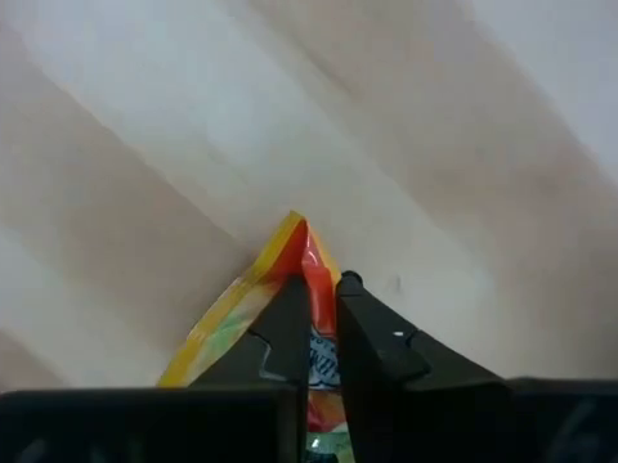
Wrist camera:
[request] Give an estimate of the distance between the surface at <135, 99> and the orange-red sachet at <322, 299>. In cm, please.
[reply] 7.2 cm
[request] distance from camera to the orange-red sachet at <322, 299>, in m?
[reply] 0.104 m
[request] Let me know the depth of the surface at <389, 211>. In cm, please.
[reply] 12.3 cm
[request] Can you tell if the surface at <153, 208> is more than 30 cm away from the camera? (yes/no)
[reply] no
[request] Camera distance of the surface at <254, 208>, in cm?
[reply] 12.0 cm
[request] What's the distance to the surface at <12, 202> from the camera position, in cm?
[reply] 11.5 cm
